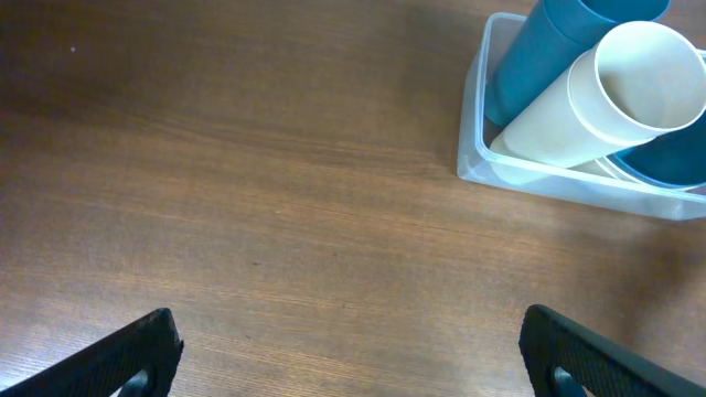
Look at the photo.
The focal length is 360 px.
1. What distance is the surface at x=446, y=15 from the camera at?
20.7 in
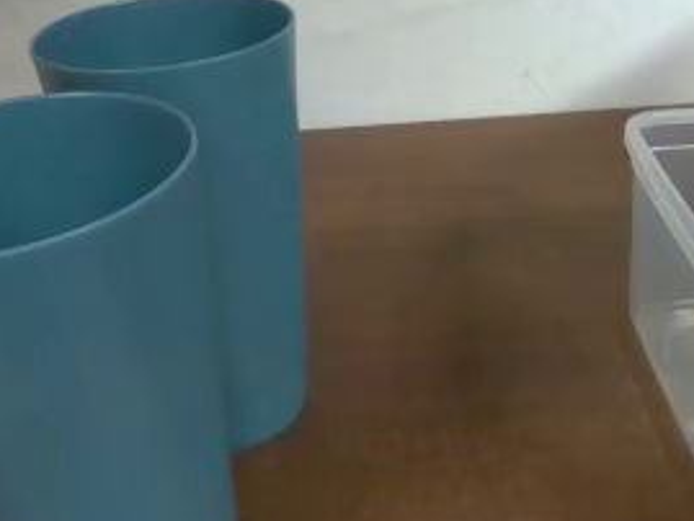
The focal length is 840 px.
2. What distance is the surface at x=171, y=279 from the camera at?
7.7 in
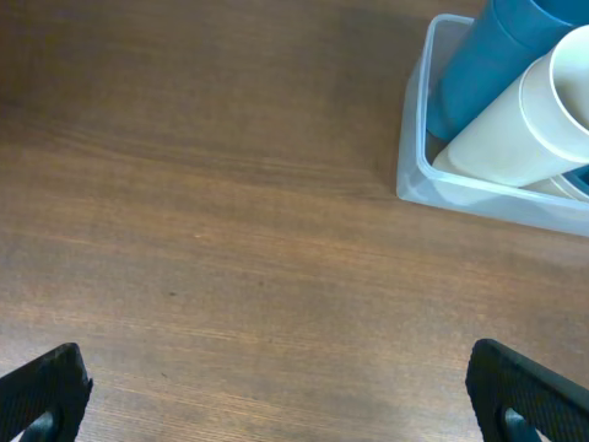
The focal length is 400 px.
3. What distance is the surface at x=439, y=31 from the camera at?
16.3 in
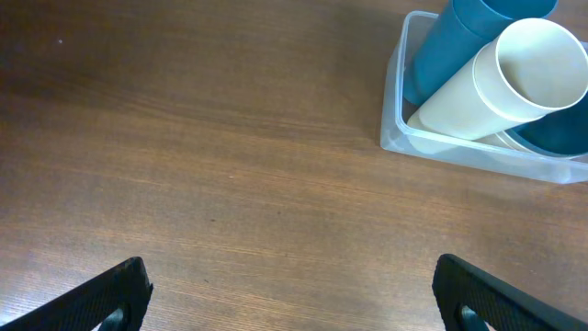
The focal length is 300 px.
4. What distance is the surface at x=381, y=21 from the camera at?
20.6 in
